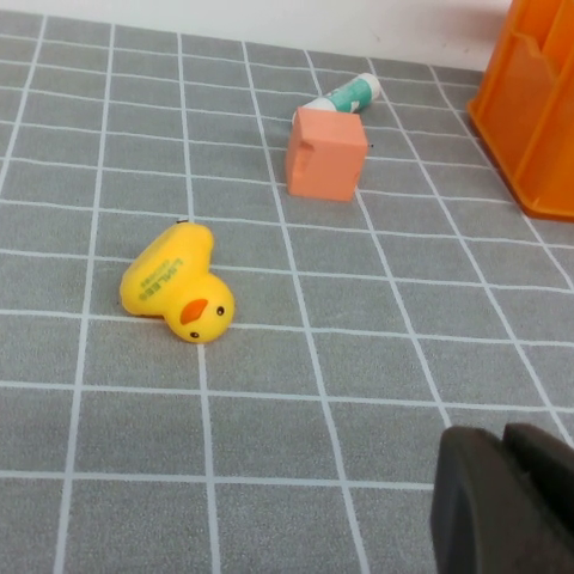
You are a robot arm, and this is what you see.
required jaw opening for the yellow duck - 4.6cm.
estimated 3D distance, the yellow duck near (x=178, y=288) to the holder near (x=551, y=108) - 25.1cm.
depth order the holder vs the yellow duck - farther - The holder.
